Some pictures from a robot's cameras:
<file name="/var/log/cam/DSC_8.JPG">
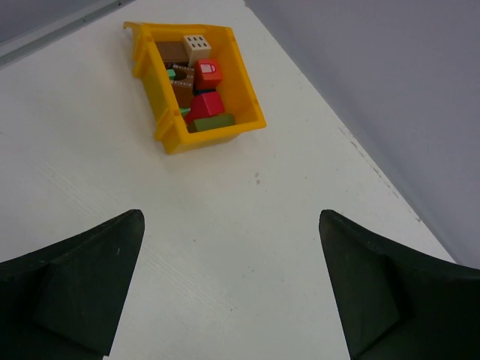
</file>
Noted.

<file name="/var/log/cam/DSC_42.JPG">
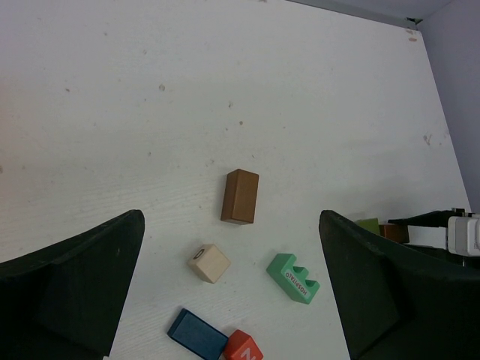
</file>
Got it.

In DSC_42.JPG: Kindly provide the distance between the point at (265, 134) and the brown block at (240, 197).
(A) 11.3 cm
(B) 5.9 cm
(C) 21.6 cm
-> (A) 11.3 cm
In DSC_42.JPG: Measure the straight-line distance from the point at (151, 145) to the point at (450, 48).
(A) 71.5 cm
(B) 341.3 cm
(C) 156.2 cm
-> (A) 71.5 cm
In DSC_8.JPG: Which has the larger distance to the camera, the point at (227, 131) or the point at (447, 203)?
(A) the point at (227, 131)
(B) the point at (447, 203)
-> (B) the point at (447, 203)
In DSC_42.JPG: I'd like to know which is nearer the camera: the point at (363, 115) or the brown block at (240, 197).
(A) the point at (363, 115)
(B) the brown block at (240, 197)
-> (B) the brown block at (240, 197)
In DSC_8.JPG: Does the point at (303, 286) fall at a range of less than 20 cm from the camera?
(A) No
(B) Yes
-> (A) No
